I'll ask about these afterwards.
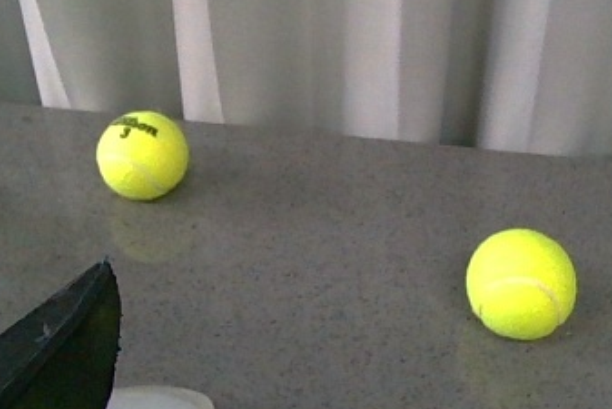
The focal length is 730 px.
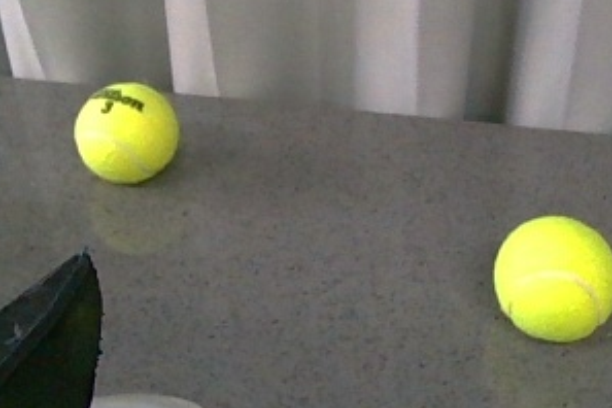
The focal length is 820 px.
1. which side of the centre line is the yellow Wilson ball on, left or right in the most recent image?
left
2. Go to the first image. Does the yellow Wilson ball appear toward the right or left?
left
